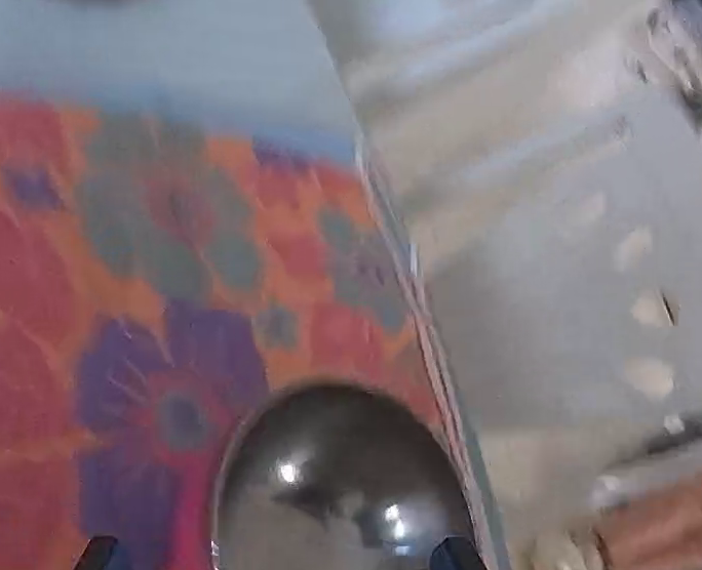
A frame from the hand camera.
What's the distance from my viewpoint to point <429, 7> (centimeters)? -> roughly 71.2 centimeters
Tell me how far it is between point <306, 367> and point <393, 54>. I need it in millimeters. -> roughly 538 millimeters
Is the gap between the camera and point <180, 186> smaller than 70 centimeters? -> yes
